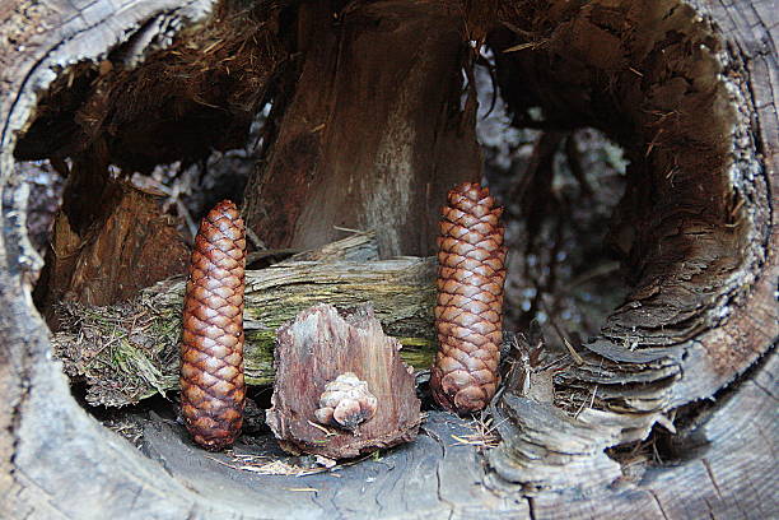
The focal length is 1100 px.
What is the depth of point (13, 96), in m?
0.439
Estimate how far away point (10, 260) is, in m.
0.436
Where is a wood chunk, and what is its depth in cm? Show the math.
Position in the image: (325, 363)
Endpoints: (290, 324), (392, 445)
Apparent size = sqrt((392 - 290)^2 + (445 - 324)^2) = 158 px
True size: about 7.8 cm
Depth = focal length * true size / apparent size = 1100 * 7.8 / 158 = 54.3 cm
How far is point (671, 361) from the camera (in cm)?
48.2
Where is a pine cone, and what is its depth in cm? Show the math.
Position in the image: (215, 330)
Endpoints: (210, 447), (223, 200)
Apparent size = sqrt((223 - 210)^2 + (447 - 200)^2) = 247 px
True size: about 12.0 cm
Depth = focal length * true size / apparent size = 1100 * 12.0 / 247 = 53.4 cm
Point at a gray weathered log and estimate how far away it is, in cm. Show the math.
Position in the image: (270, 301)
Endpoints: (56, 354), (430, 286)
Apparent size = sqrt((430 - 56)^2 + (354 - 286)^2) = 380 px
True size: about 20.5 cm
Depth = focal length * true size / apparent size = 1100 * 20.5 / 380 = 59.3 cm
